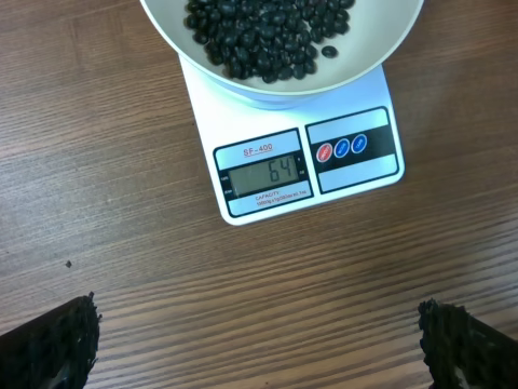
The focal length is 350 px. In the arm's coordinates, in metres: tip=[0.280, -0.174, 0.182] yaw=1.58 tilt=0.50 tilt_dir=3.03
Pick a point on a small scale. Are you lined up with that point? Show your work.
Small scale: at (355, 172)
Where the gripper would land: (251, 245)
Error right in the picture ≈ 0.081 m
Error up in the picture ≈ 0.060 m
Picture right, in the arm's axes = (cos(yaw), sin(yaw)) = (cos(1.58), sin(1.58)) = (-0.009, 1.000)
Picture up, in the arm's axes = (-sin(yaw), cos(yaw)) = (-1.000, -0.009)
Move = error right × picture right + error up × picture up = 0.081 × (-0.009, 1.000) + 0.060 × (-1.000, -0.009) = (-0.061, 0.080) m
New position = tip + move = (0.280, -0.174) + (-0.061, 0.080) = (0.219, -0.094) m
Distance to move = √((-0.061)² + 0.080²) = 0.101 m
Lined up (within 0.02 m)? 0.101 ≥ 0.02, so no
